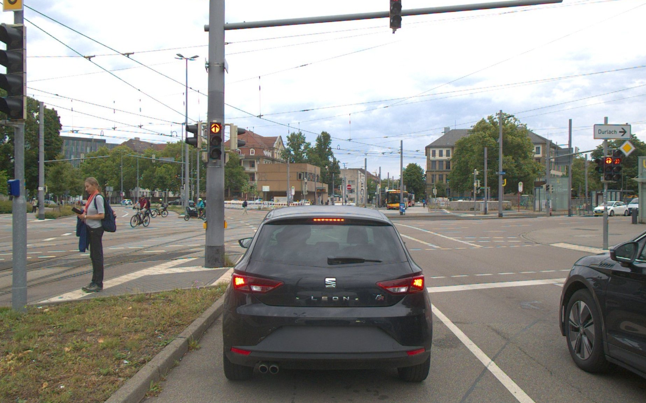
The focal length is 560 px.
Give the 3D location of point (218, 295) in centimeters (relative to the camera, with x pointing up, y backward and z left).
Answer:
(-138, -865, 160)

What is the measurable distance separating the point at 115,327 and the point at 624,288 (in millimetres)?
5112

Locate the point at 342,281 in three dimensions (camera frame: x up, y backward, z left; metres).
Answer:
(-0.57, -4.20, -0.15)

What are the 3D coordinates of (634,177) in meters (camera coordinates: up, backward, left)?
(1.48, -36.47, -20.26)

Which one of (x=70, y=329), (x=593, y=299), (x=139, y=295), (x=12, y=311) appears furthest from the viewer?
(x=139, y=295)

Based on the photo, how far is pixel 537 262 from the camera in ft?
50.3

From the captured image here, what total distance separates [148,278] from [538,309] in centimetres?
734

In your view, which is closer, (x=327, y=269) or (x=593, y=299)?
(x=327, y=269)

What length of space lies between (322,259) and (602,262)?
271 cm

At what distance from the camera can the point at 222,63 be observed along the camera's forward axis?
42.5 ft

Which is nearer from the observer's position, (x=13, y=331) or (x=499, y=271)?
(x=13, y=331)

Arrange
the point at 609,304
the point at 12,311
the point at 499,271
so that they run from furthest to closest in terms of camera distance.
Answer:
1. the point at 499,271
2. the point at 12,311
3. the point at 609,304

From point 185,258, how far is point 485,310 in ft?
30.5

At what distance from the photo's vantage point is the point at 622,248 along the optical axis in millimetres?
4472

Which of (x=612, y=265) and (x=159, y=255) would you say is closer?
(x=612, y=265)

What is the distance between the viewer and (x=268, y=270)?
14.5ft

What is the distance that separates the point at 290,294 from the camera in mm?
4158

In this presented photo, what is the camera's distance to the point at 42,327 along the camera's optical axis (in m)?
6.42

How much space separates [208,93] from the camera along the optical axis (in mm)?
12883

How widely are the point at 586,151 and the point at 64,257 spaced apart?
46541 mm

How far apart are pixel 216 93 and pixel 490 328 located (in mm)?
8320

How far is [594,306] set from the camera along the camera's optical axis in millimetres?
5102

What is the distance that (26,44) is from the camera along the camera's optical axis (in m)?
6.82
